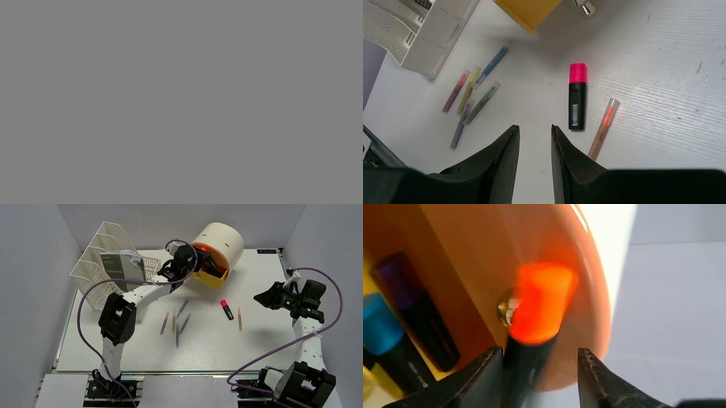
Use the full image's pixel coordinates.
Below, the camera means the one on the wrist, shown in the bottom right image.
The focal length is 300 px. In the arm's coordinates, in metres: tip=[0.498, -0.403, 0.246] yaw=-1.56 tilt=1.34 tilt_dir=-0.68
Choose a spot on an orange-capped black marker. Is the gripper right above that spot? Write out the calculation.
Orange-capped black marker: pixel (540, 306)
Going straight down, the gripper lands at: (382, 343)
Error right in the picture ≈ -0.011 m, after correcting for the viewing angle (in raw pixels, the point is right of the landing spot)
Error up in the picture ≈ 0.024 m
Picture right, in the arm's axes = (cos(yaw), sin(yaw)) = (cos(-1.56), sin(-1.56)) = (0.011, -1.000)
Picture up, in the arm's axes = (-sin(yaw), cos(yaw)) = (1.000, 0.011)
Move = error right · picture right + error up · picture up = -0.011 · (0.011, -1.000) + 0.024 · (1.000, 0.011) = (0.024, 0.011) m
Goal = tip + move = (0.498, -0.403) + (0.024, 0.011) = (0.522, -0.392) m
Length of the move = √(0.024² + 0.011²) = 0.026 m
Lined up (within 0.02 m)? 0.026 ≥ 0.02, so no
